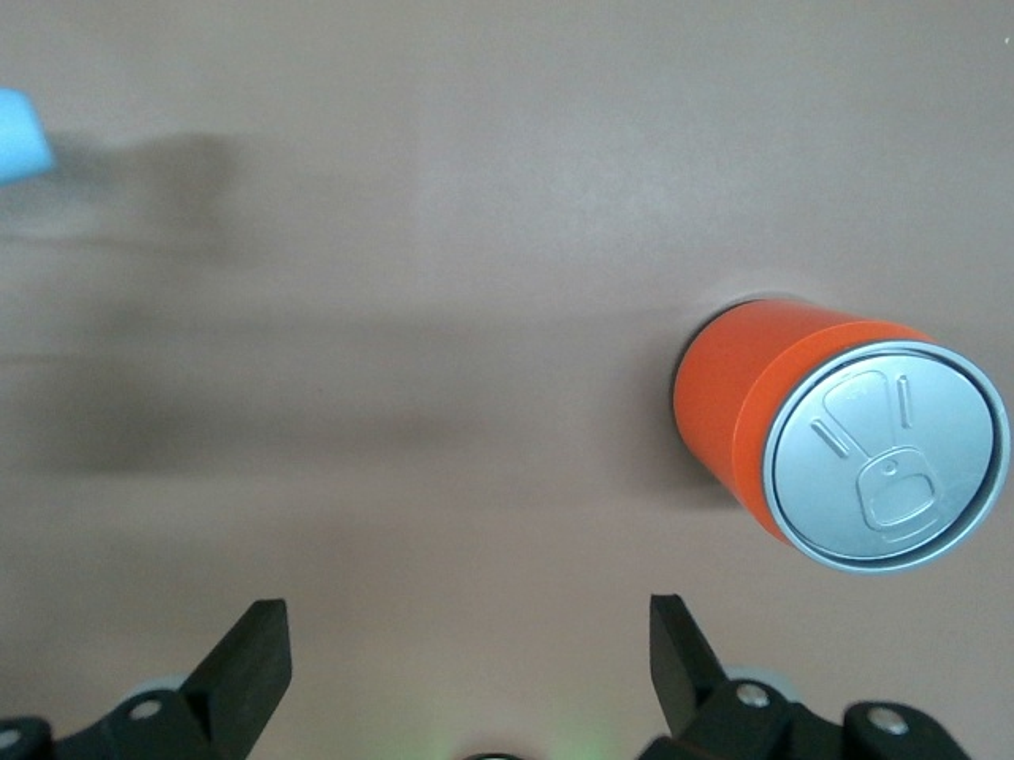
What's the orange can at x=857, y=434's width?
166 millimetres
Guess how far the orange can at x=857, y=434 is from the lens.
I'd estimate 405 millimetres.
